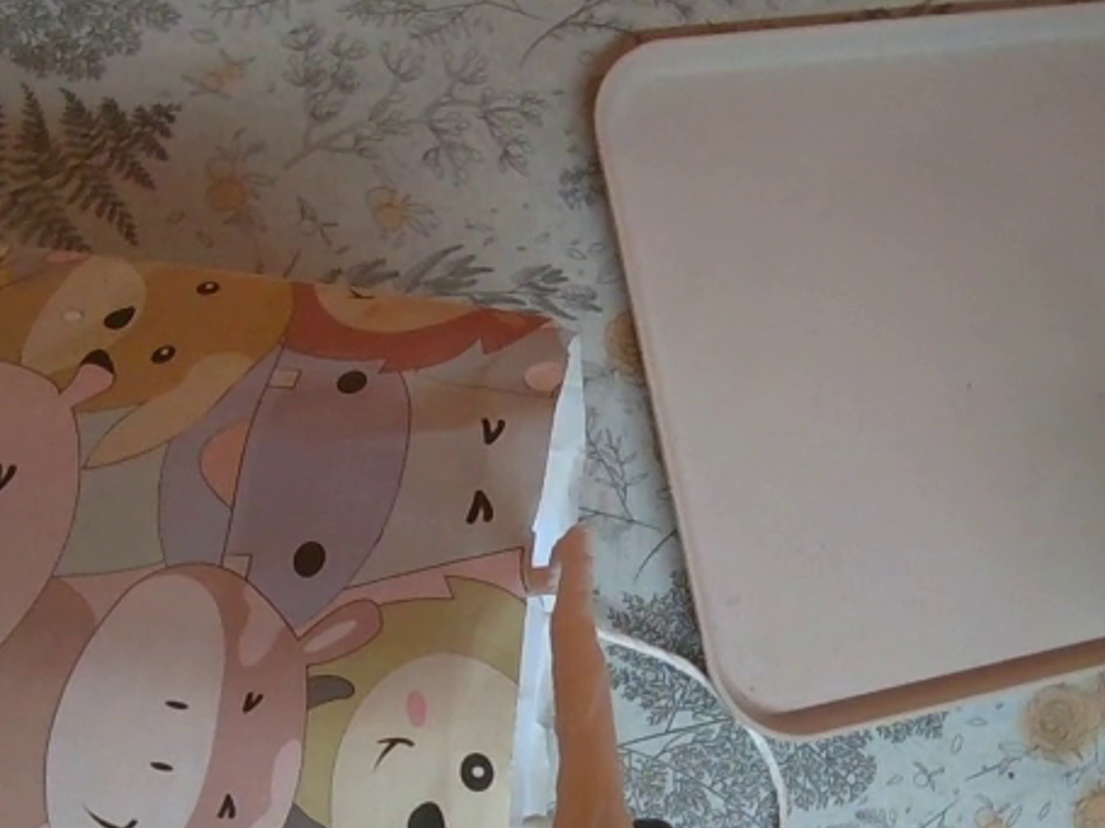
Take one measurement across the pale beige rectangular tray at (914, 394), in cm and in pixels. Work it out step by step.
Real size ≈ 27.7 cm
Edges: (979, 14), (1035, 679)
Size in pixels = √((1035 - 979)² + (679 - 14)²) = 667 px
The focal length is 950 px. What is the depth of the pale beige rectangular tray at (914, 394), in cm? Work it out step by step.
Distance = focal length · real size / size in pixels = 950 · 27.7 / 667 = 39.5 cm
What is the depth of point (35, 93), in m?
0.331
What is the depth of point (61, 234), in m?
0.327
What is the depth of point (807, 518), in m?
0.359
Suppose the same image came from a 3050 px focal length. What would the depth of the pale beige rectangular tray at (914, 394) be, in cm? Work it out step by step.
Distance = focal length · real size / size in pixels = 3050 · 27.7 / 667 = 126.7 cm
